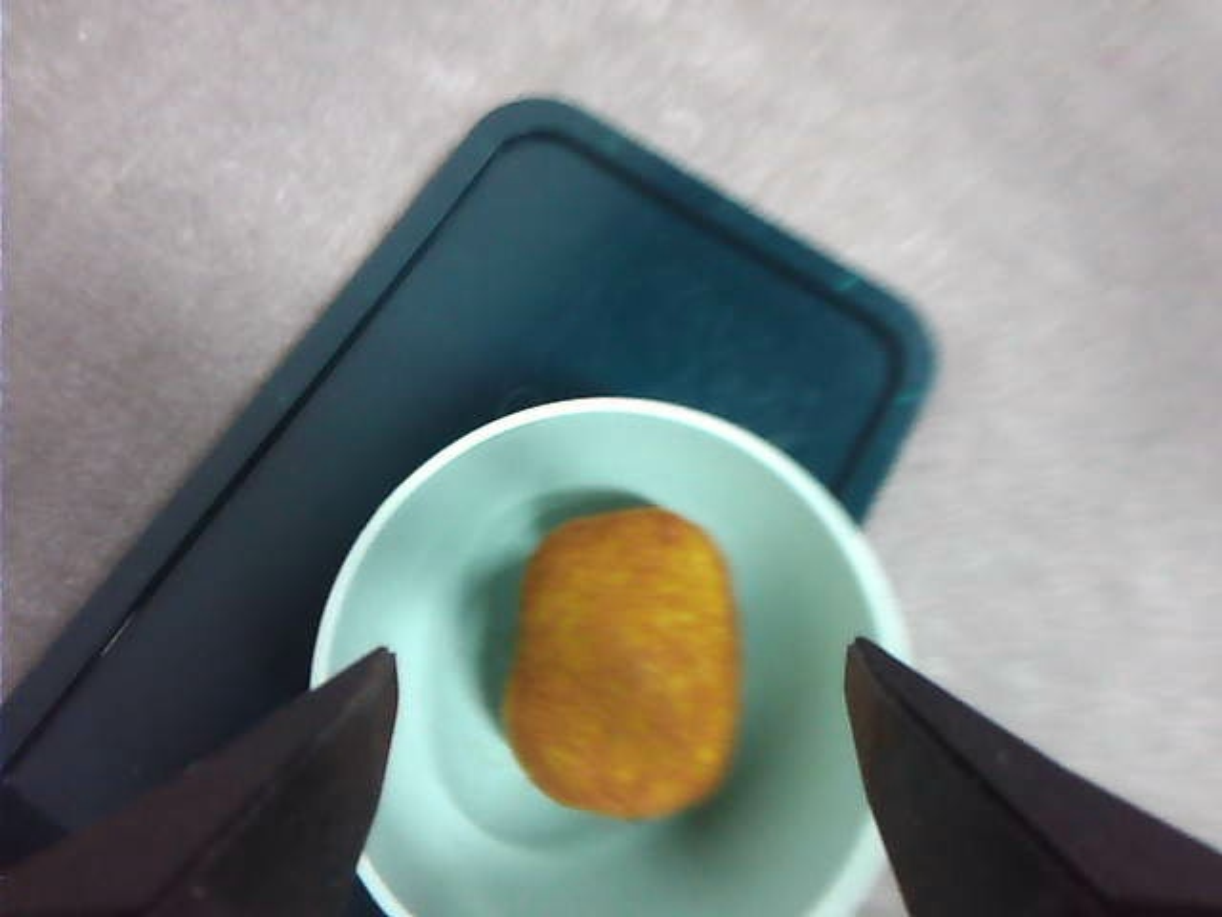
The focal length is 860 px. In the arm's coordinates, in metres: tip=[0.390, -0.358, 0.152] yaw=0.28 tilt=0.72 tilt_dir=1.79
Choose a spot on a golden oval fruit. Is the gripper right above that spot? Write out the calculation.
Golden oval fruit: at (623, 660)
Spot straight below the gripper: (615, 709)
Offset right in the image ~ 0.002 m
Offset up in the image ~ 0.010 m
Image right, in the arm's axes = (cos(yaw), sin(yaw)) = (cos(0.28), sin(0.28)) = (0.961, 0.276)
Image up, in the arm's axes = (-sin(yaw), cos(yaw)) = (-0.276, 0.961)
Move = offset right * image right + offset up * image up = 0.002 * (0.961, 0.276) + 0.010 * (-0.276, 0.961) = (-0.001, 0.010) m
Goal = tip + move = (0.390, -0.358) + (-0.001, 0.010) = (0.389, -0.348) m
Length of the move = sqrt((-0.001)**2 + 0.010**2) = 0.010 m
Lined up (within 0.02 m)? 0.010 < 0.02, so yes
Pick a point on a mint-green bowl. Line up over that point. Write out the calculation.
Mint-green bowl: at (413, 631)
Spot straight below the gripper: (615, 709)
Offset right in the image ~ -0.048 m
Offset up in the image ~ 0.020 m
Image right, in the arm's axes = (cos(yaw), sin(yaw)) = (cos(0.28), sin(0.28)) = (0.961, 0.276)
Image up, in the arm's axes = (-sin(yaw), cos(yaw)) = (-0.276, 0.961)
Move = offset right * image right + offset up * image up = -0.048 * (0.961, 0.276) + 0.020 * (-0.276, 0.961) = (-0.052, 0.006) m
Goal = tip + move = (0.390, -0.358) + (-0.052, 0.006) = (0.338, -0.352) m
Length of the move = sqrt((-0.052)**2 + 0.006**2) = 0.052 m
Lined up already (within 0.02 m)? 0.052 >= 0.02, so no
